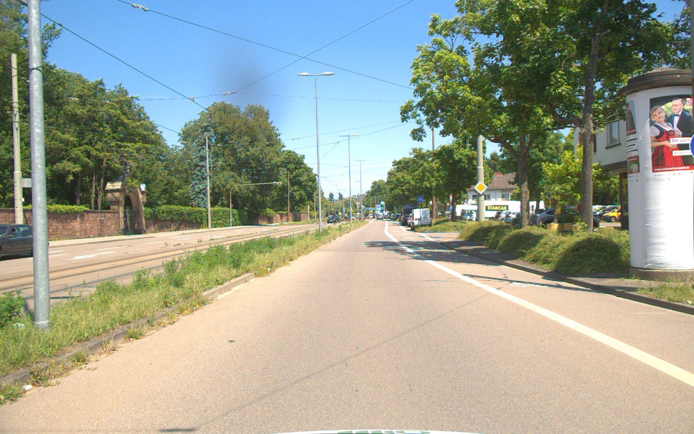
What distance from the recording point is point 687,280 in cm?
1032

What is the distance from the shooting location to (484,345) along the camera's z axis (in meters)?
6.79

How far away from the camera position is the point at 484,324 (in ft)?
27.2

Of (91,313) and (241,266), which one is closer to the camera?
(91,313)

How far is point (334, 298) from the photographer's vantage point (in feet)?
34.8

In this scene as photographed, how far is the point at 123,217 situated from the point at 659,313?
148 ft

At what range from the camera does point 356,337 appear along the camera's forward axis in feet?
24.0

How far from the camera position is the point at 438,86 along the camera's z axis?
23469 mm

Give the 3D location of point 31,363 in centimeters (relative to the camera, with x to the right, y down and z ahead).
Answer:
(-305, 135, 553)

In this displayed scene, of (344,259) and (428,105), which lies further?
(428,105)

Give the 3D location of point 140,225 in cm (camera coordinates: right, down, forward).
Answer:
(-1853, 103, 5104)

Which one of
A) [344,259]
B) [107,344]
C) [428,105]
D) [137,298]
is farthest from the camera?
[428,105]

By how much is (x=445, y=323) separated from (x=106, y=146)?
44.9 m

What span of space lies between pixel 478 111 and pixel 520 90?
20.6 ft

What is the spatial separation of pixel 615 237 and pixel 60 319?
12.4 m

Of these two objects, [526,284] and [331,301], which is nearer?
[331,301]

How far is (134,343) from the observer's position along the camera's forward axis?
23.0ft

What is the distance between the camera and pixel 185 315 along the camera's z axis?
8.92 m

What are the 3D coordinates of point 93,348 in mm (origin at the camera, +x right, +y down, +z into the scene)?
(-2783, 1380, 6273)

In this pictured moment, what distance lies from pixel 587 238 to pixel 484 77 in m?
5.91

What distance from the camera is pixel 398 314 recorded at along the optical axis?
9053mm

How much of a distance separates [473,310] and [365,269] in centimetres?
658

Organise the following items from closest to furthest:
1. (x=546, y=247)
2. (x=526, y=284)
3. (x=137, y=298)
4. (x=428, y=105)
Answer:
(x=137, y=298) → (x=526, y=284) → (x=546, y=247) → (x=428, y=105)
